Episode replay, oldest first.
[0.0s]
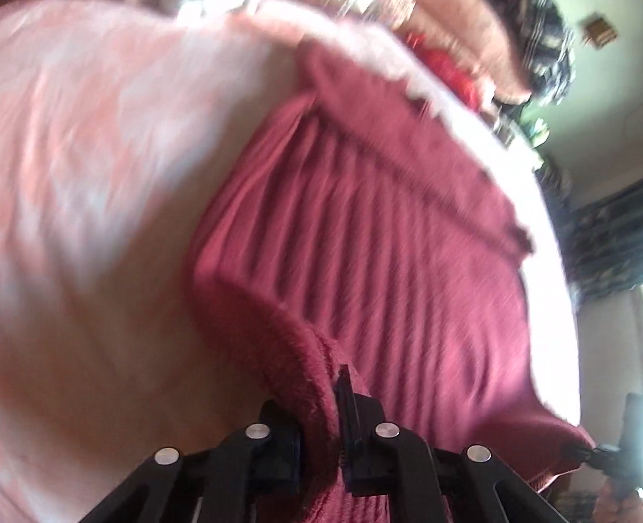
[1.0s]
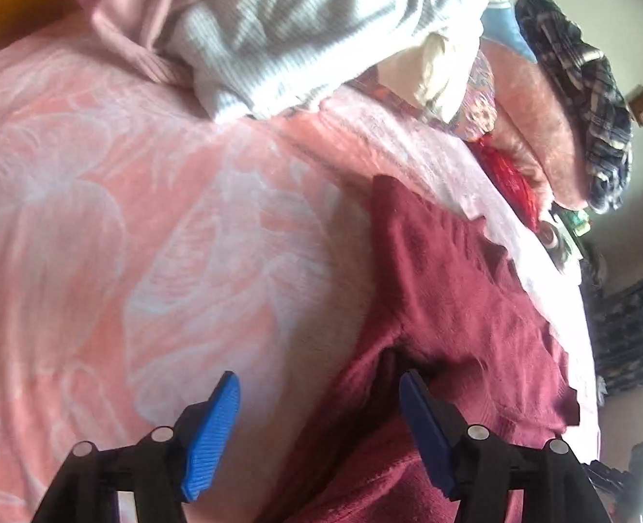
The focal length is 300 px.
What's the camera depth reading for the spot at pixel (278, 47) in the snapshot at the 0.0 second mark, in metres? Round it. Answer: 0.32
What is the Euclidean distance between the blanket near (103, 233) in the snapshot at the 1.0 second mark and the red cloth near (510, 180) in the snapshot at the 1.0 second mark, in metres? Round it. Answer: 0.79
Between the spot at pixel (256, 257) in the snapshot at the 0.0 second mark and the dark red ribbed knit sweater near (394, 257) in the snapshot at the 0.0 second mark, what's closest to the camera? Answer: spot at pixel (256, 257) in the snapshot at the 0.0 second mark
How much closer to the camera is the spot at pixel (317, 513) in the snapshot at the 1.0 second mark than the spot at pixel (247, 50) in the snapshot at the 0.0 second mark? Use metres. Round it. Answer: 0.19
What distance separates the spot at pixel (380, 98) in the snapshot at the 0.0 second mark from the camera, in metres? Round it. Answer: 0.37
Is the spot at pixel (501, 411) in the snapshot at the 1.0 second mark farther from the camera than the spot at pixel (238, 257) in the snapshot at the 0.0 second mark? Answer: yep
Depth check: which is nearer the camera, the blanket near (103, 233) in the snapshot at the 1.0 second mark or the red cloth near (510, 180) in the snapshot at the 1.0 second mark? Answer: blanket
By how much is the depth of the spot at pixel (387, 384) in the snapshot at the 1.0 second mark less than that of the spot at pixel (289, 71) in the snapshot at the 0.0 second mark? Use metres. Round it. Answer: 0.12
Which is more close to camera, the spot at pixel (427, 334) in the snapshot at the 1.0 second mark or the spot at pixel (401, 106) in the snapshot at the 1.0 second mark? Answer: spot at pixel (427, 334) in the snapshot at the 1.0 second mark
